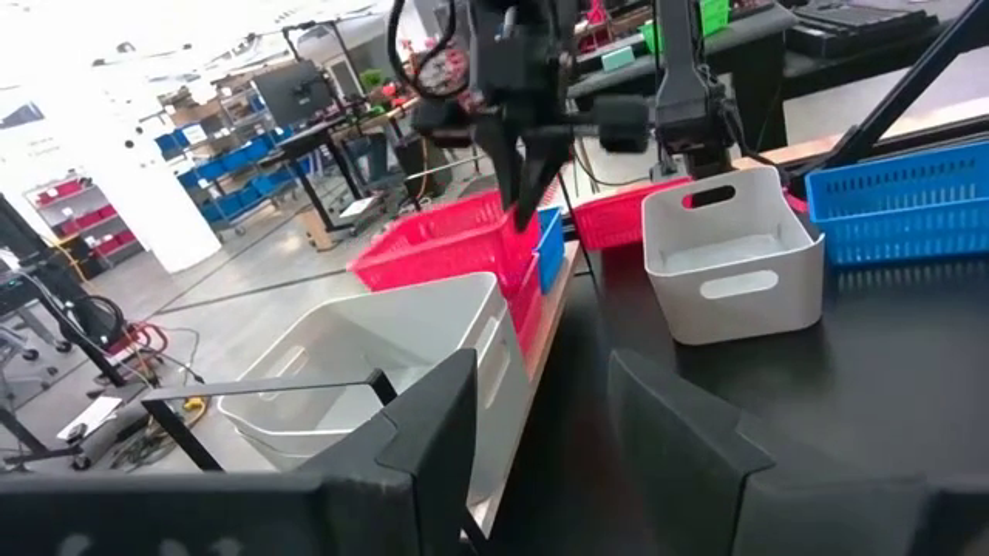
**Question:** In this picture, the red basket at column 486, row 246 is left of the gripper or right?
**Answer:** Left, as far as I can tell.

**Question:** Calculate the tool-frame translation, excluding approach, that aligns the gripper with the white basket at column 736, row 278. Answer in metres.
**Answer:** It's 0.181 m right and 0.079 m down in the gripper's frame.

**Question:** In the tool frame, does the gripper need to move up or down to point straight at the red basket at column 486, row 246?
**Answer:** In gripper coordinates, the vertical direction toward the red basket at column 486, row 246 is down.

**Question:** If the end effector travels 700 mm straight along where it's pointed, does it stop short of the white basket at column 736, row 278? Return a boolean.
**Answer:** false

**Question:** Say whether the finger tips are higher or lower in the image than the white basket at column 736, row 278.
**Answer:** The finger tips are lower in the image.

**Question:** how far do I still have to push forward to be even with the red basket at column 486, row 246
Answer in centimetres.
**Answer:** 30.9 cm more.

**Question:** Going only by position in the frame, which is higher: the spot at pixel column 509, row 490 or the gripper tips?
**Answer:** In the frame, the gripper tips appear higher than the spot at pixel column 509, row 490.

